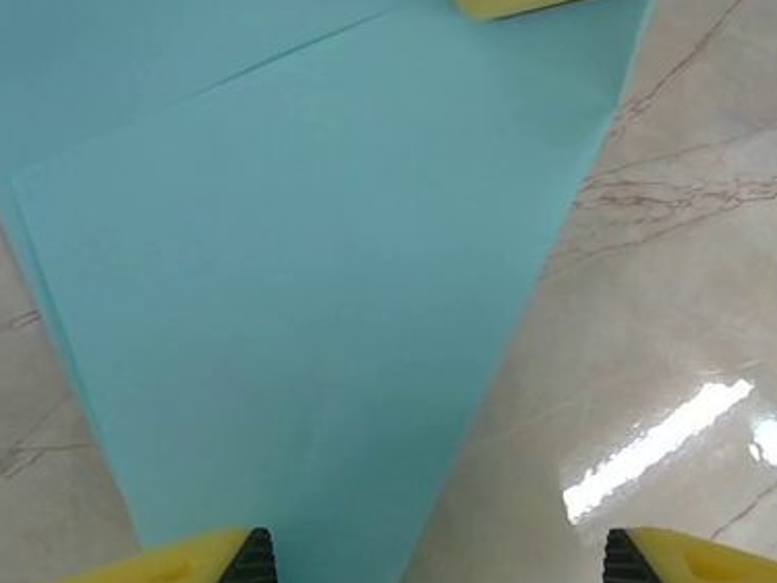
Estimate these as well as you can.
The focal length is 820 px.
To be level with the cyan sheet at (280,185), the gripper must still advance 36 millimeters.
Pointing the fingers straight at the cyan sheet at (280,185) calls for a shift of 21 millimeters left and 33 millimeters up.
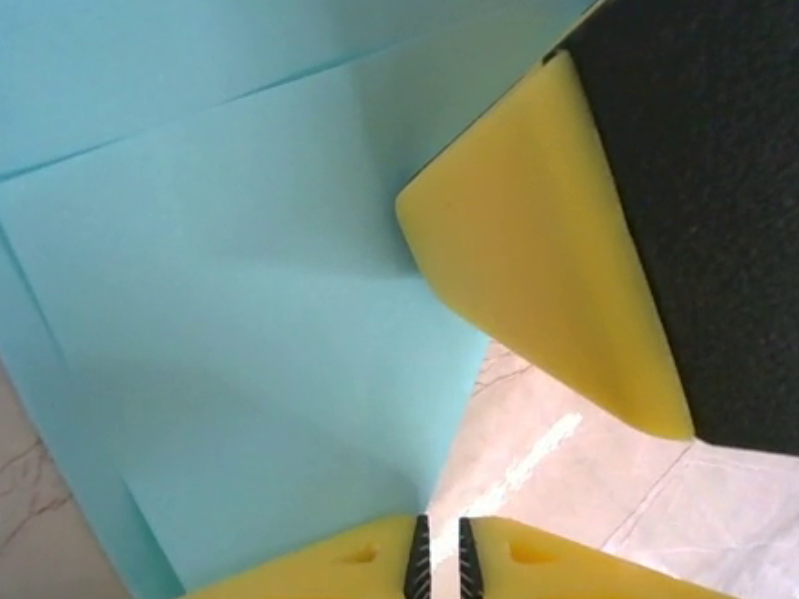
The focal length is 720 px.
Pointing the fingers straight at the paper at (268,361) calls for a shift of 20 millimeters left and 28 millimeters up.
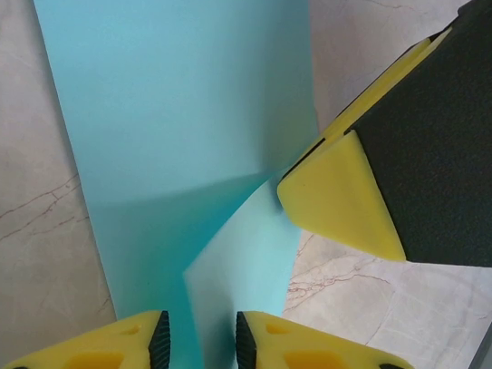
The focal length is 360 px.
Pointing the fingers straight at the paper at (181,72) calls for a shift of 6 millimeters left and 58 millimeters up.
